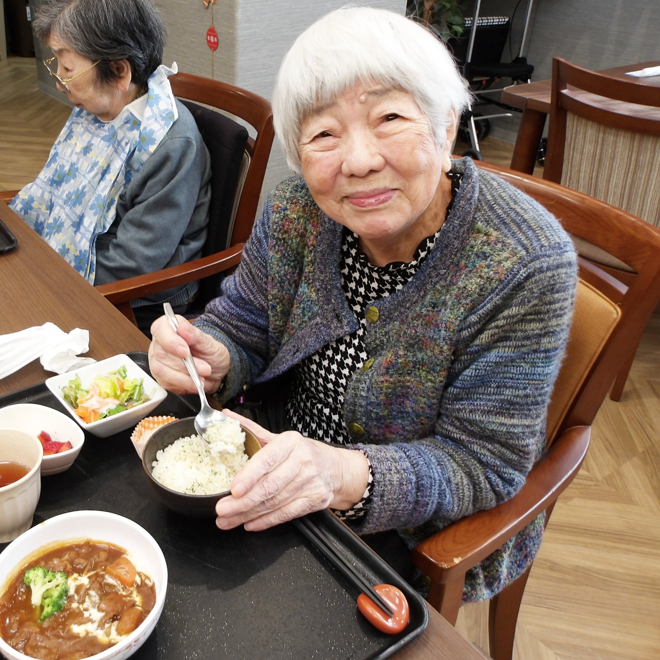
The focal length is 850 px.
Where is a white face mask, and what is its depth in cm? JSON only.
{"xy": [2, 358], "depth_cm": 94.8}
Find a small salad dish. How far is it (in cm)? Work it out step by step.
Position in the image: (107, 394)
Edge pixels: (49, 391), (167, 394)
Size in the image = √((167 - 49)² + (394 - 391)²) = 118 px
Actual size ≈ 12.5 cm
Depth = focal length · actual size / size in the image = 850 · 12.5 / 118 = 90.0 cm
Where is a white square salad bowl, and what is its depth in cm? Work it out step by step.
Position in the image: (103, 371)
Edge pixels: (46, 385), (163, 400)
Size in the image = √((163 - 46)² + (400 - 385)²) = 118 px
Actual size ≈ 12.4 cm
Depth = focal length · actual size / size in the image = 850 · 12.4 / 118 = 89.3 cm
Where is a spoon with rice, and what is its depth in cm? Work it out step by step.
Position in the image: (207, 410)
Edge pixels: (166, 303), (222, 452)
Size in the image = √((222 - 166)² + (452 - 303)²) = 159 px
Actual size ≈ 15.6 cm
Depth = focal length · actual size / size in the image = 850 · 15.6 / 159 = 83.4 cm
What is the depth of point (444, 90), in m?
0.817
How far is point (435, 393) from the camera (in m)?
0.874
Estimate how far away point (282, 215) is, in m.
0.990
